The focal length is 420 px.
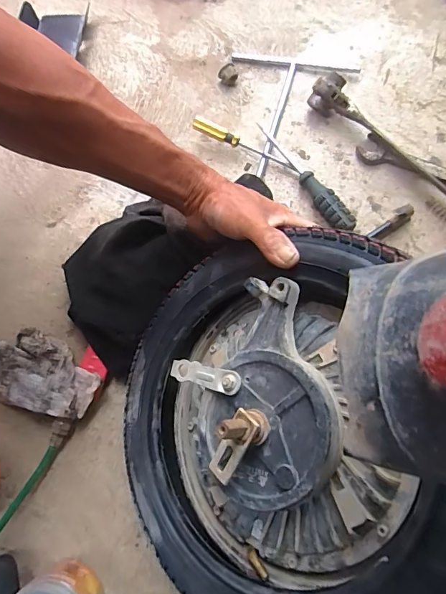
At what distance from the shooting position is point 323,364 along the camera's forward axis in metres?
0.349

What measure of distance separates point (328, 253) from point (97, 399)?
331 mm

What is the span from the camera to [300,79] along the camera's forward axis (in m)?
0.595

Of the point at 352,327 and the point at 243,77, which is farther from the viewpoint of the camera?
the point at 243,77

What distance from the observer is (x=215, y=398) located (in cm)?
37.4

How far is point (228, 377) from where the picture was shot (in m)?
0.361

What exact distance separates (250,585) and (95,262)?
35.1 centimetres

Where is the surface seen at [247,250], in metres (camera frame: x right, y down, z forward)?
(0.024, -0.045, 0.400)

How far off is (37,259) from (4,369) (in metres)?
0.147

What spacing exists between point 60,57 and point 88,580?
0.506m

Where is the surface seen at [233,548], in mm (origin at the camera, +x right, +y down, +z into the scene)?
(10, 233, 389)

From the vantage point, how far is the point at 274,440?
331mm

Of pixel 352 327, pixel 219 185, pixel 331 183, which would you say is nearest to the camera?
pixel 352 327

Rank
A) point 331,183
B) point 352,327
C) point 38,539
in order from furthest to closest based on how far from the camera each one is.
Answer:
point 331,183, point 38,539, point 352,327

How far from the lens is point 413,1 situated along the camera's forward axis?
0.616 m

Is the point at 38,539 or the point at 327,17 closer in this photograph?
the point at 38,539

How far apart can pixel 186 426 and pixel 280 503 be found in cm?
15.2

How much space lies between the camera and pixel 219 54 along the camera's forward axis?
0.633 metres

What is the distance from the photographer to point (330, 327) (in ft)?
1.186

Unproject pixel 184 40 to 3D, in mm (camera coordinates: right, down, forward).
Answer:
(-60, -399, 648)

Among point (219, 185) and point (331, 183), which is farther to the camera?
point (331, 183)

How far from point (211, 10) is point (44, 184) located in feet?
1.257

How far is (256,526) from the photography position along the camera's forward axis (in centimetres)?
36.2
